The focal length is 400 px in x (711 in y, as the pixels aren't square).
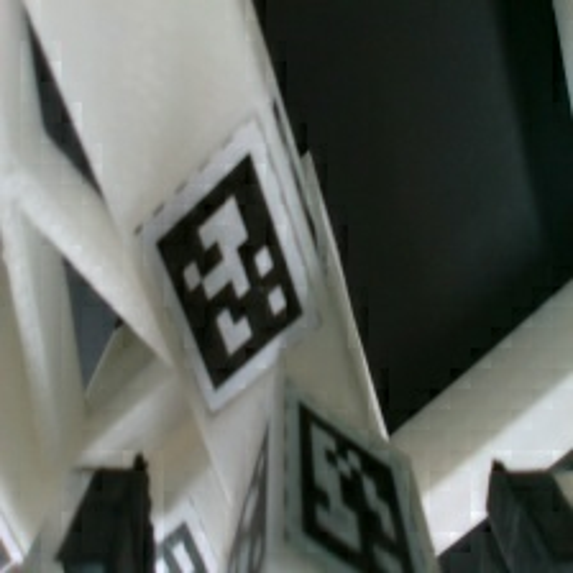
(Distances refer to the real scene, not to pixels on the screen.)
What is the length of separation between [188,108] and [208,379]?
29 millimetres

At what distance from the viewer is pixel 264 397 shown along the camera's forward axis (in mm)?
80

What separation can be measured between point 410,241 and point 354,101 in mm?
44

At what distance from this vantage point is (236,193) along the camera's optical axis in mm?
71

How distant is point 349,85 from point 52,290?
0.12 m

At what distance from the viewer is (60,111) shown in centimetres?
16.3

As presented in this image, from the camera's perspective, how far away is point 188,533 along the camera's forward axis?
0.09m

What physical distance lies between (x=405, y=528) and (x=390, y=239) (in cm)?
11.6

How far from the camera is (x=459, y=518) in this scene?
17.3 cm

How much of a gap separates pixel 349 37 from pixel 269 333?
105mm

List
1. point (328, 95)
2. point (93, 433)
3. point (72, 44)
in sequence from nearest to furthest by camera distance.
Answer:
point (72, 44) < point (93, 433) < point (328, 95)

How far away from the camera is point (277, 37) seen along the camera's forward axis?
0.16m

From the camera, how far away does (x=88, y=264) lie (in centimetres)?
8.2

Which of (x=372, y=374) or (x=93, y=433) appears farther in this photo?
(x=372, y=374)

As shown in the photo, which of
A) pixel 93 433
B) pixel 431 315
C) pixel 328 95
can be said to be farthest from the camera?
pixel 431 315

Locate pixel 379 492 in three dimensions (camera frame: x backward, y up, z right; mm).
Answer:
(-71, -21, 16)

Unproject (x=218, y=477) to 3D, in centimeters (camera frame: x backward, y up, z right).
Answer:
(-8.4, -2.3, -1.5)

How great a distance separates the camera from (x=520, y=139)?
0.17 metres

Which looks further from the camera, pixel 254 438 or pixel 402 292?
pixel 402 292

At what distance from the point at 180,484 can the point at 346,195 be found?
0.356ft

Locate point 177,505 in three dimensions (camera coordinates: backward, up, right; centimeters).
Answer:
(-8.7, -2.7, -2.4)

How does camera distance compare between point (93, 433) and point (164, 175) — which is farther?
point (93, 433)

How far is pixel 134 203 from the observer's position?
71mm
